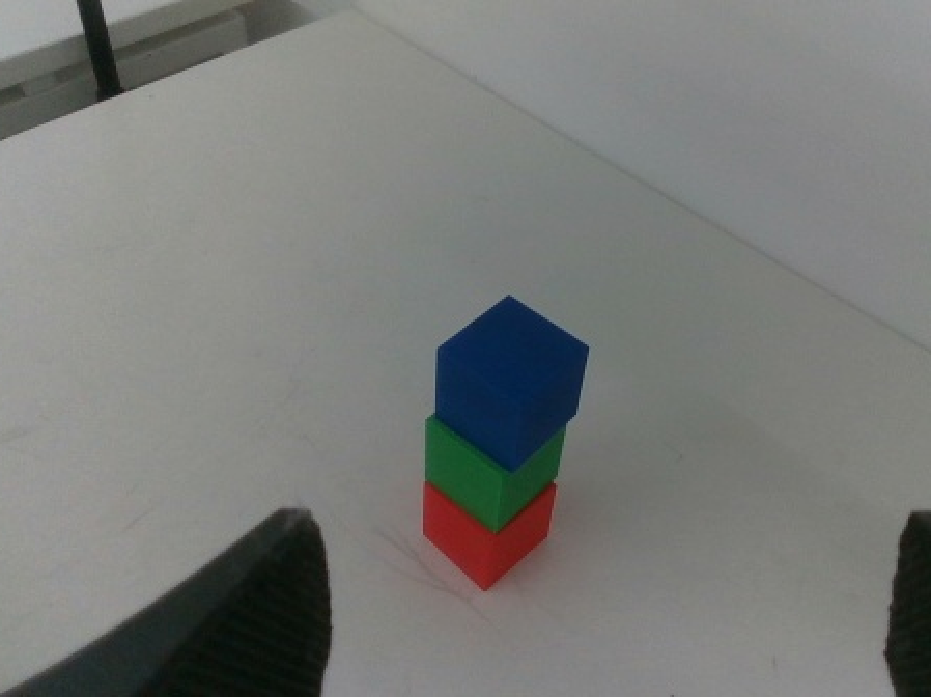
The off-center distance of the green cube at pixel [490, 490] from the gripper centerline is 1.7 inches to the left.
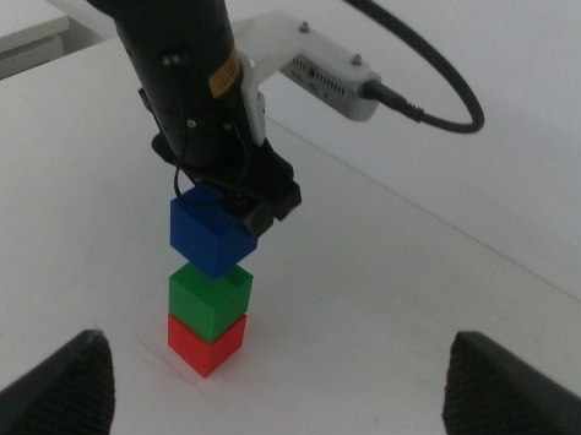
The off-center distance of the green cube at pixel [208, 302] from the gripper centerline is 1.7 inches to the left.
